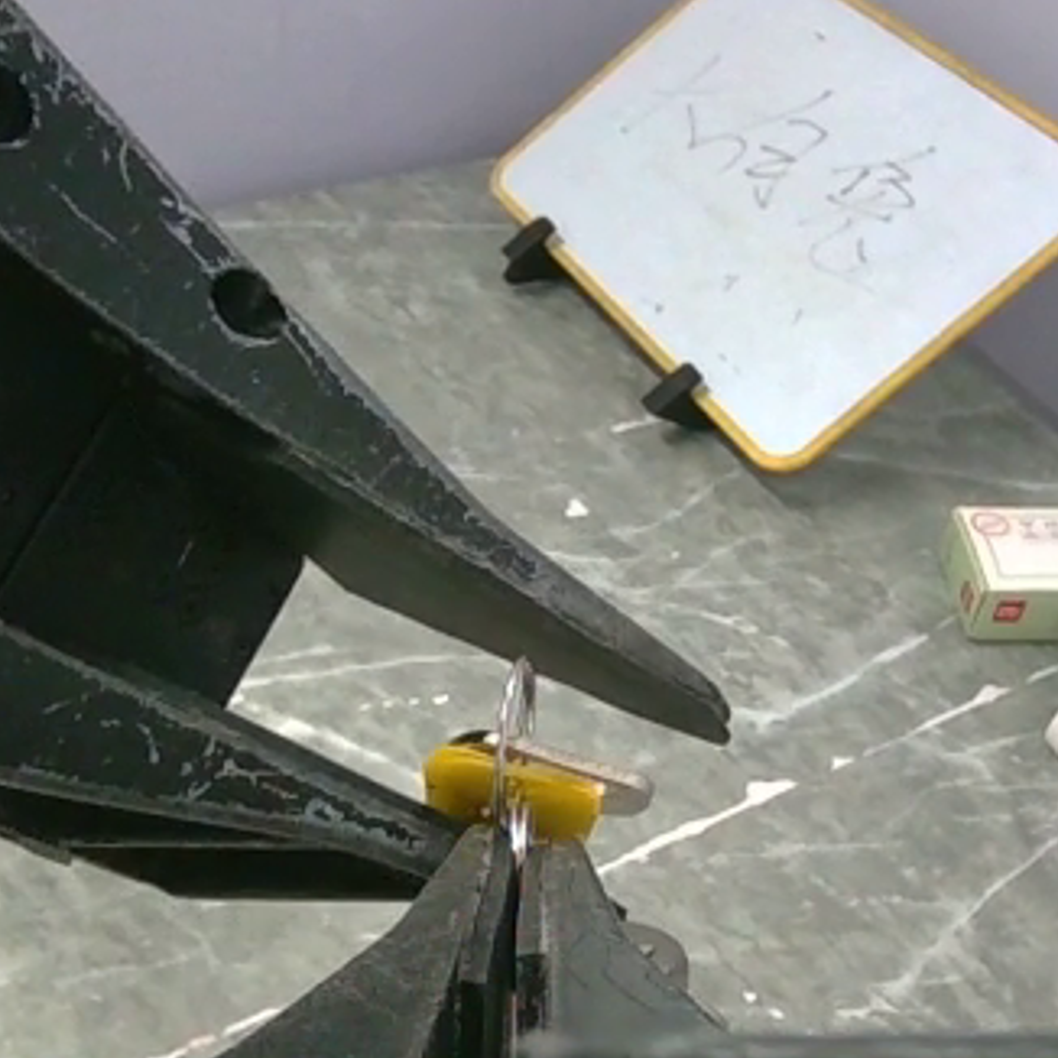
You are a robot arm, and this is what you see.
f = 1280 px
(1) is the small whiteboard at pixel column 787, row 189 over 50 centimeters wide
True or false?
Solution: False.
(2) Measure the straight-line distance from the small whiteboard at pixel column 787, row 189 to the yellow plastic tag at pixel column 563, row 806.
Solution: 58.6 centimeters.
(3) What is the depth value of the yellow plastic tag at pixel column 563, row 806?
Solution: 15.0 centimeters.
